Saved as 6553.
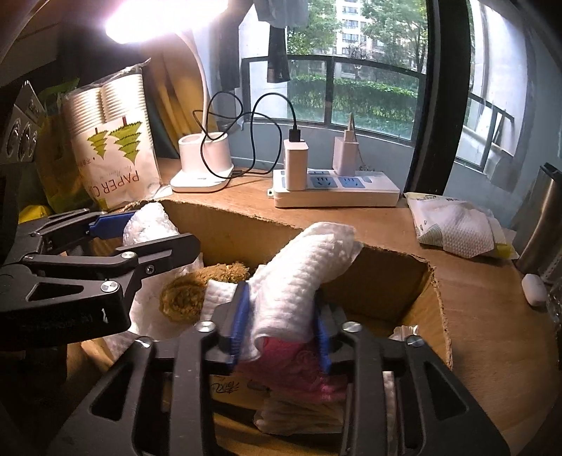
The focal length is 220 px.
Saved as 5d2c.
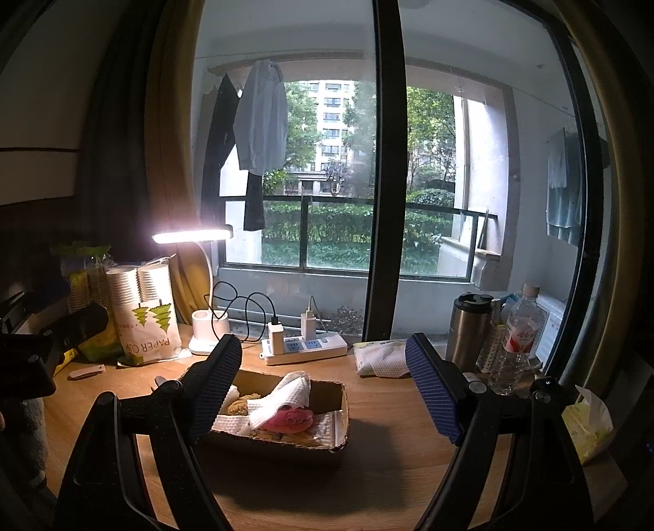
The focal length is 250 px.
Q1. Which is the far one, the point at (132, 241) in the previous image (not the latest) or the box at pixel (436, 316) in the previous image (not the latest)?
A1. The point at (132, 241) in the previous image (not the latest).

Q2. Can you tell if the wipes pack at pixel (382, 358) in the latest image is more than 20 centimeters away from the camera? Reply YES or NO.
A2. YES.

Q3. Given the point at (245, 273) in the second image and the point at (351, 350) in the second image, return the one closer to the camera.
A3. The point at (351, 350) in the second image.

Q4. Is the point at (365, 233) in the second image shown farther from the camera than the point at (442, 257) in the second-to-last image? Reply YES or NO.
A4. YES.

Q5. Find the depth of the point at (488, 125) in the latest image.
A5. ~56.9 centimeters.

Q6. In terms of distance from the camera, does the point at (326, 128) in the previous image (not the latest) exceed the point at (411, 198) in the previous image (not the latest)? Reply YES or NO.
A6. YES.

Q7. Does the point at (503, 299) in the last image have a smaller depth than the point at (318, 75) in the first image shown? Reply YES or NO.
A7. NO.

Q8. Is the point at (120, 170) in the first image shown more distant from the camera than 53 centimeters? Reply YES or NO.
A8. NO.

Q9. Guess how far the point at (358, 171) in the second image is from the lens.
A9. ~63.1 centimeters.

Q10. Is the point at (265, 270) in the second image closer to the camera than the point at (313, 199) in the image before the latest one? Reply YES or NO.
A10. NO.

